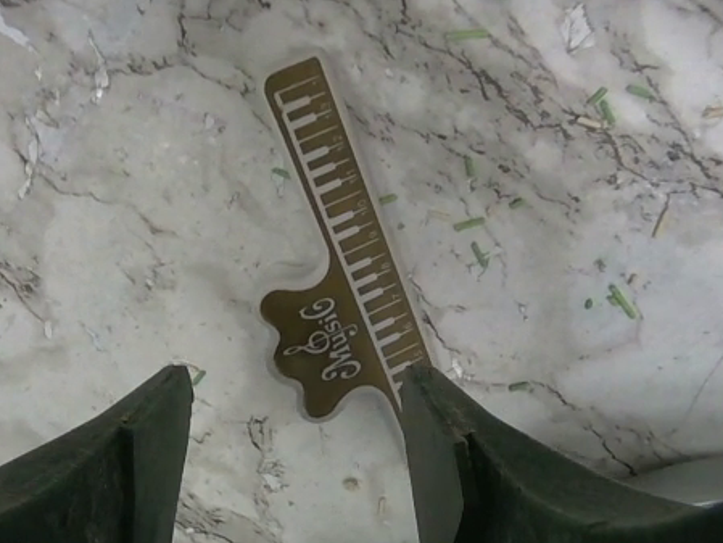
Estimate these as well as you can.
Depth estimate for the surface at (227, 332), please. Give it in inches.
Estimated at 7.8 inches.
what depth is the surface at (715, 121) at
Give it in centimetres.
Looks like 17.4 centimetres.
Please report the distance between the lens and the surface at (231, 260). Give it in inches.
7.6 inches from the camera.
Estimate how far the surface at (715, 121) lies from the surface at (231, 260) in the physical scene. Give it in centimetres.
Just about 13.9 centimetres.
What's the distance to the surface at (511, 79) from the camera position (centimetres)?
17.3 centimetres from the camera.
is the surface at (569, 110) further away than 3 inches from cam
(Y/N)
Y
